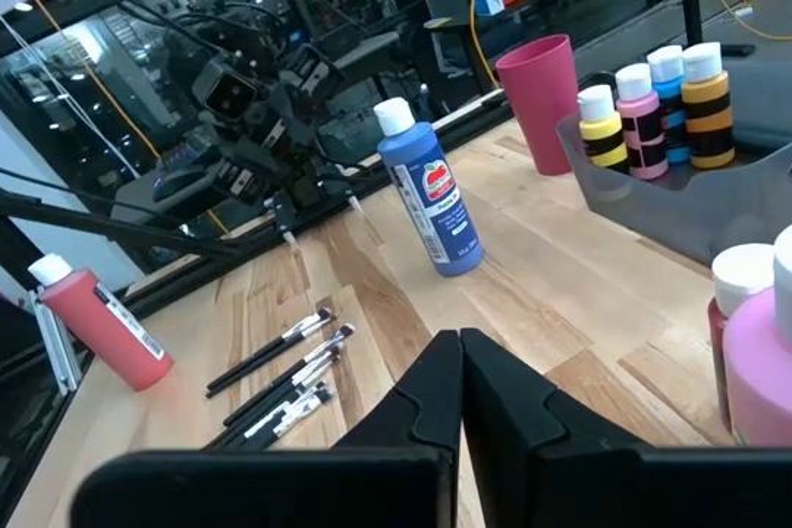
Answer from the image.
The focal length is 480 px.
Q: How far is the grey tray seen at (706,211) beyond where the jaws currently end, along the gripper axis?
A: about 20.2 cm
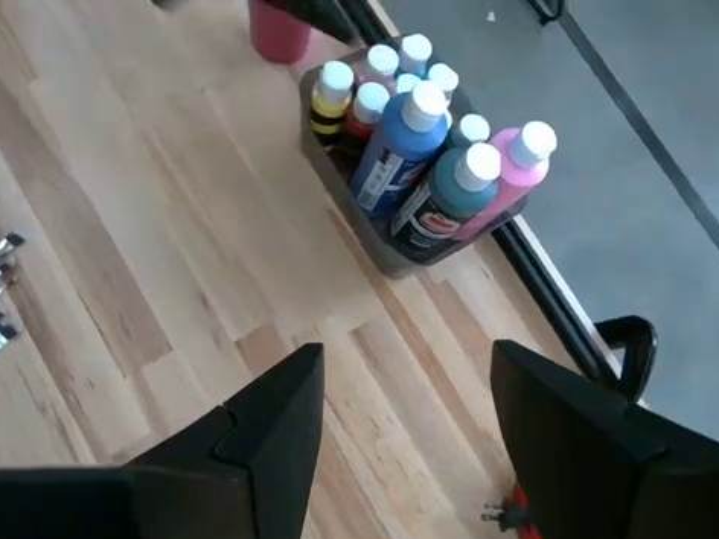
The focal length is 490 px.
Q: How far is the tall pink bottle seen at (527,145) beyond where the jaws currently end, along the gripper axis?
A: about 26.2 cm
